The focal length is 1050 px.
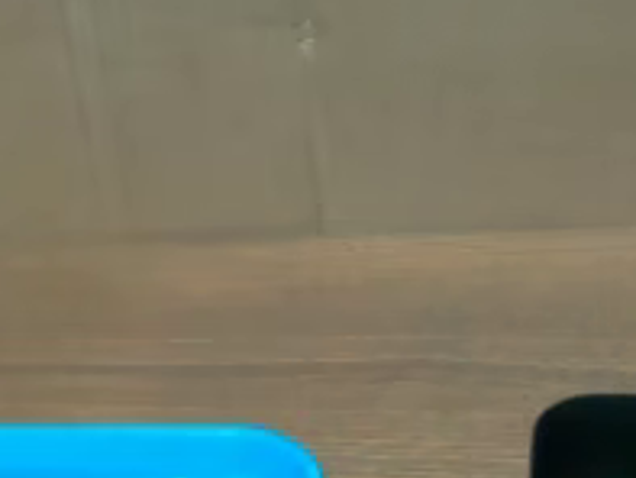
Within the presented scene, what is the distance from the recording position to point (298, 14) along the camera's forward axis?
616mm

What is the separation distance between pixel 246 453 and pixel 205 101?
28.4 centimetres

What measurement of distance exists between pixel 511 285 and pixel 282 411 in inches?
6.27

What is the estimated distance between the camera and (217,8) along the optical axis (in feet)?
2.056

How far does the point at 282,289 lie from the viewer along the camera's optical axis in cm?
59.5

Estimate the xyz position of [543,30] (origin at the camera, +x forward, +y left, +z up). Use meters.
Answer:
(0.586, -0.127, 0.116)

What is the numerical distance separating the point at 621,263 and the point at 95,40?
34.3 cm

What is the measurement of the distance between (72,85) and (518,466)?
39.4 cm

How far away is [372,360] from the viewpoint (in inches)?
20.02

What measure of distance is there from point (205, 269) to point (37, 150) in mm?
152

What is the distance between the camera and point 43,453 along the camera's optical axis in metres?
0.454

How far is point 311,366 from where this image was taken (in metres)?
0.509

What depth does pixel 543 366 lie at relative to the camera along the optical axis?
0.483m

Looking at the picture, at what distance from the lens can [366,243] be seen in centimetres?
63.8

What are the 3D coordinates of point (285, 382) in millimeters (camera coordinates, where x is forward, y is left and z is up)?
(499, 15, -69)

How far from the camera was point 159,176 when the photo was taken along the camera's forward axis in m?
0.679

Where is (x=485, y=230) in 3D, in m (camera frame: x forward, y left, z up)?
(0.633, -0.102, 0.005)
